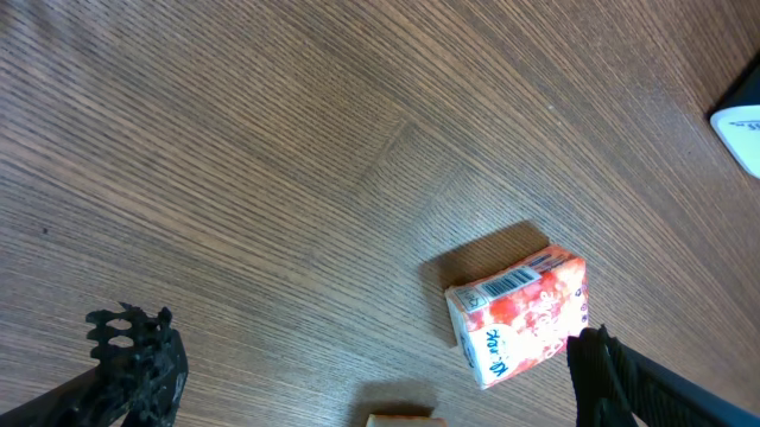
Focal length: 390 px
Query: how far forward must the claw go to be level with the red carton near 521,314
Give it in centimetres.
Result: 8.2 centimetres
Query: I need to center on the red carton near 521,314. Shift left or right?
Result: right
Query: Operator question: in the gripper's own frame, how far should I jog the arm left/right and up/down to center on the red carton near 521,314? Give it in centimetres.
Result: 7.2 centimetres to the right, 5.9 centimetres down
